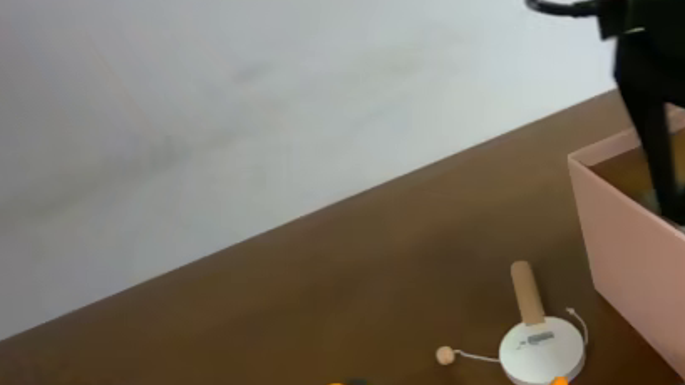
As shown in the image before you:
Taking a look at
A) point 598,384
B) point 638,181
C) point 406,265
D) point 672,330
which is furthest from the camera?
point 406,265

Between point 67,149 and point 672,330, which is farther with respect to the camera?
point 67,149

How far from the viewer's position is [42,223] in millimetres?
627

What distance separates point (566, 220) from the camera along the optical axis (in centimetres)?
42.3

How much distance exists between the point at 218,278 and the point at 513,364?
365 mm

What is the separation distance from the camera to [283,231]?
2.059ft

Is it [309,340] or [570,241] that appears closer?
[570,241]

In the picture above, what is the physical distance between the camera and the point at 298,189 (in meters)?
0.634

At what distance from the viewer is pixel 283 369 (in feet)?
1.336

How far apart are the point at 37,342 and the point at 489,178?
1.725ft

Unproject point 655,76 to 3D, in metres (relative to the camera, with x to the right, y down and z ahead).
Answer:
(0.128, -0.048, 0.210)

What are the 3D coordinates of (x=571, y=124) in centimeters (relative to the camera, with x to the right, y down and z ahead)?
(25.2, -7.5, 57.6)

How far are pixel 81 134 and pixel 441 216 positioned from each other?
378 millimetres

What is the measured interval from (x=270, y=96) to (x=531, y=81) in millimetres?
291

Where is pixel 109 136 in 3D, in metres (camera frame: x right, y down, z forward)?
(-0.238, -0.057, 0.597)

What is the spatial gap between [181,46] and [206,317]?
26.8 centimetres

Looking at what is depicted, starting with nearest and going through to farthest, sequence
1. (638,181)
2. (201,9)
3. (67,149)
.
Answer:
1. (638,181)
2. (201,9)
3. (67,149)

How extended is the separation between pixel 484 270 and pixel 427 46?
277 millimetres

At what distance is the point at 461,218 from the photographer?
1.623ft

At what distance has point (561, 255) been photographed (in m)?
0.387

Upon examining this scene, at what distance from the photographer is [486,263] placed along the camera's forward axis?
0.418m

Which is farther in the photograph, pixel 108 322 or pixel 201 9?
pixel 108 322

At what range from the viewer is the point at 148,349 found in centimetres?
52.1
